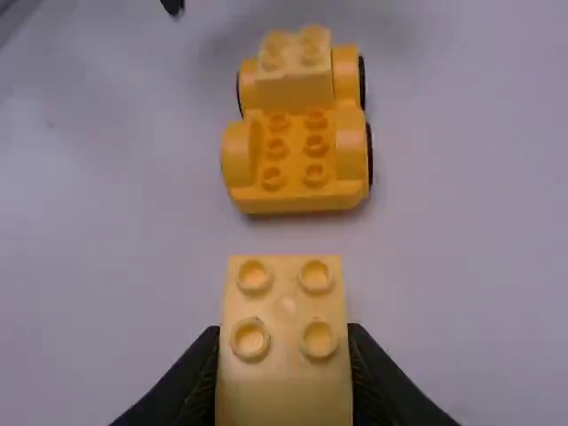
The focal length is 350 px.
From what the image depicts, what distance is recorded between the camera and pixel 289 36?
0.527 feet

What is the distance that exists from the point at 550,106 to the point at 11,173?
286 mm

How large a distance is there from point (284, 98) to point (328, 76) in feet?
0.07

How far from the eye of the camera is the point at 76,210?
0.572 feet

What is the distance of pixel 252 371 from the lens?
8.3cm

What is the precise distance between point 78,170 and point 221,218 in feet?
0.32

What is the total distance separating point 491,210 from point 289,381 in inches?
4.00

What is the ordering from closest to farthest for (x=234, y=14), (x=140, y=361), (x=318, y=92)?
(x=140, y=361) < (x=318, y=92) < (x=234, y=14)

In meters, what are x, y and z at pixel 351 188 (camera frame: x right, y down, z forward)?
(0.025, -0.011, 0.129)

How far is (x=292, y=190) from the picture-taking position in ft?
0.44

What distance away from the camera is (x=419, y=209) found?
139 mm

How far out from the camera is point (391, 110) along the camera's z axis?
0.572ft

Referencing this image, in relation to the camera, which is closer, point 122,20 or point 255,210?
point 255,210

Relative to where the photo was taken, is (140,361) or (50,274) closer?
(140,361)

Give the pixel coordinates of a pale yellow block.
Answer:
[284, 399]

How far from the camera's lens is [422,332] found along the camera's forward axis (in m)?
0.11

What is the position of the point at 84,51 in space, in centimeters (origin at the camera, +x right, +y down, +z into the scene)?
(-16.3, -13.5, 28.0)

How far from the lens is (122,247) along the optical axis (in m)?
0.15
